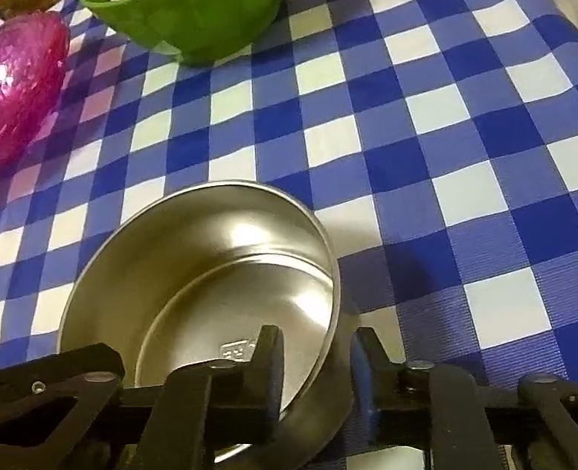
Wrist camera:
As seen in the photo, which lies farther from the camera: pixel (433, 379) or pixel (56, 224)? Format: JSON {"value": "pixel (56, 224)"}
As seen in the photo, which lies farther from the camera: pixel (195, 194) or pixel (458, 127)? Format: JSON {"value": "pixel (458, 127)"}
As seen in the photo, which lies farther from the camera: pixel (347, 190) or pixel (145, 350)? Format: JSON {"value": "pixel (347, 190)"}
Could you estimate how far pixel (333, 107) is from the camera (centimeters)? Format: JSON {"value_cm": 29.0}
